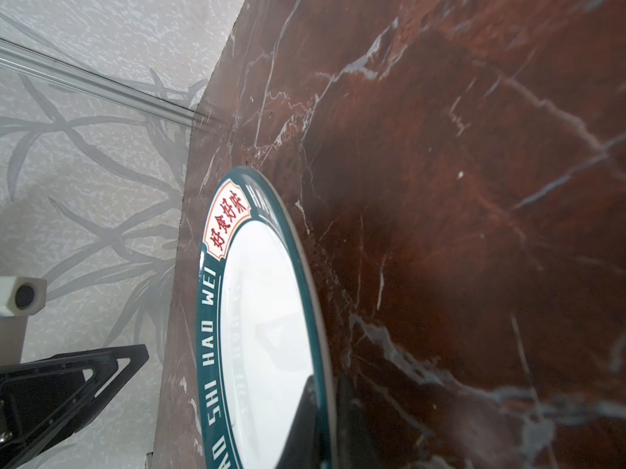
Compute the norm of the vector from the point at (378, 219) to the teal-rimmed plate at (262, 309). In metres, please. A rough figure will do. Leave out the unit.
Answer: 0.10
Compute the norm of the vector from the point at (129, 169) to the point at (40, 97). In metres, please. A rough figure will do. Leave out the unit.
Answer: 0.18
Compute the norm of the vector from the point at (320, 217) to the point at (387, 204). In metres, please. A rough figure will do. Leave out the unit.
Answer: 0.05
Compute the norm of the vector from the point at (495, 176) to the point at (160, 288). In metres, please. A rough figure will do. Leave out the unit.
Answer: 0.70
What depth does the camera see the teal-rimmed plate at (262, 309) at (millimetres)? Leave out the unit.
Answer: 174
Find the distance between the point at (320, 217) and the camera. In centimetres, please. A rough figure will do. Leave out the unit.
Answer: 14
